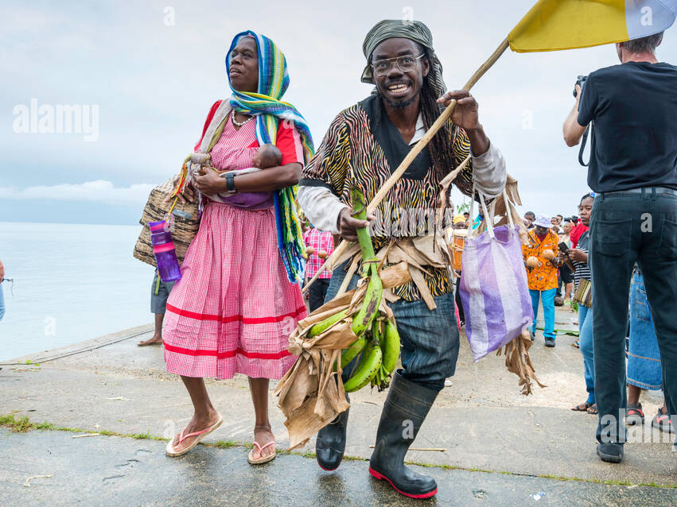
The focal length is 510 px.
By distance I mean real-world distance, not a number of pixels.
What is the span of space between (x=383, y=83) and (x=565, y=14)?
806 mm

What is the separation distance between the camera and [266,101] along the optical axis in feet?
9.23

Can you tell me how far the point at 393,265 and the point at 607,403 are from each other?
4.79 ft

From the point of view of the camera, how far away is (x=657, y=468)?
251 centimetres

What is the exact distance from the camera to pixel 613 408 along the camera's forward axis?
257 cm

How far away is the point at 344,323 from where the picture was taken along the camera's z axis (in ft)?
6.27

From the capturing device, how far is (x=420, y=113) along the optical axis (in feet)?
7.76

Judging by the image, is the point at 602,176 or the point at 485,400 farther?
the point at 485,400

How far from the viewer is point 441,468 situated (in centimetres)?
257

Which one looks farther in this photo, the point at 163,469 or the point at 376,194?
the point at 163,469

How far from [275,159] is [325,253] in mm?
3274

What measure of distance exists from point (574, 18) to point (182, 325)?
7.59 feet

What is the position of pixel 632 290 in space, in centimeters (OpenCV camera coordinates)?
(213, 27, 349)

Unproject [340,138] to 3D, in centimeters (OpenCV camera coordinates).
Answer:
(2, -51, 233)

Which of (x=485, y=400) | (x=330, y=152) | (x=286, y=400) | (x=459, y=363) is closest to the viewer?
(x=286, y=400)

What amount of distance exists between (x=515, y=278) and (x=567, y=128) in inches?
45.7

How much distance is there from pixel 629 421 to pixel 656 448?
62cm

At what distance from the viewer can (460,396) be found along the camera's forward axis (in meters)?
4.44

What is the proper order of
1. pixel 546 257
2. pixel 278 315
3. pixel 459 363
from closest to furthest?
pixel 278 315 → pixel 459 363 → pixel 546 257

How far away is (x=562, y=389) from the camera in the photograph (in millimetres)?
4596

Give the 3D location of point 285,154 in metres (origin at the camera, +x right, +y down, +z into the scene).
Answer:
(-0.27, -0.52, 2.79)

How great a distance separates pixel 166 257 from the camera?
295cm

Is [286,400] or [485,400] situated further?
[485,400]
